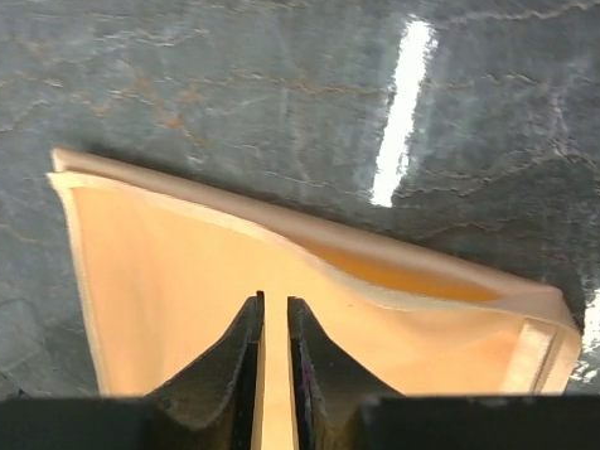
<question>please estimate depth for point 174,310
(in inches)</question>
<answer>It's roughly 10.4 in from the lens.</answer>
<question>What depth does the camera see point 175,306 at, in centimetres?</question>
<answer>26.2 cm, roughly.</answer>
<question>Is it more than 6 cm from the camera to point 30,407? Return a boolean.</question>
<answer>false</answer>
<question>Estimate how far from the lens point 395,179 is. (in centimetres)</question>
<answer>Close to 17.5 cm.</answer>
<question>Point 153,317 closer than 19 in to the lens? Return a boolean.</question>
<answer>true</answer>
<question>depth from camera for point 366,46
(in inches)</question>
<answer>About 6.4 in.</answer>
